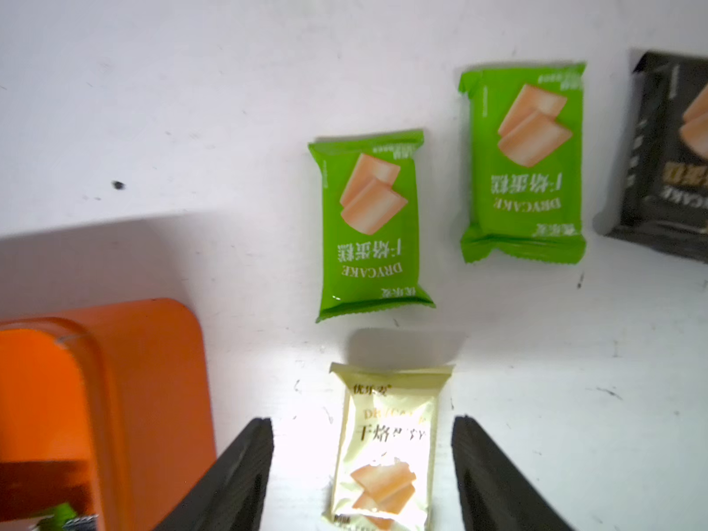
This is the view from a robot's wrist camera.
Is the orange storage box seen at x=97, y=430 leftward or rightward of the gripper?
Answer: Left
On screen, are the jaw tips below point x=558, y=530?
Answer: No
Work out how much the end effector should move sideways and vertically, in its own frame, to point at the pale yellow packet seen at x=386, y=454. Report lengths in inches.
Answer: Right 0.5 in / down 1.6 in
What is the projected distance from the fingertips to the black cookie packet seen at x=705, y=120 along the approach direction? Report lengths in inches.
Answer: ~2.7 in
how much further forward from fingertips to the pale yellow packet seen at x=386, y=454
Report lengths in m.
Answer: ~0.020 m
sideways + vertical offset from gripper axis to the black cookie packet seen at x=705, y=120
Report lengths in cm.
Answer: Right 13.9 cm / up 8.2 cm
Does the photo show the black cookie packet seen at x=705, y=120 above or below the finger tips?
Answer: Above
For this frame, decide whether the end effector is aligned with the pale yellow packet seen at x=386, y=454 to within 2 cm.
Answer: No
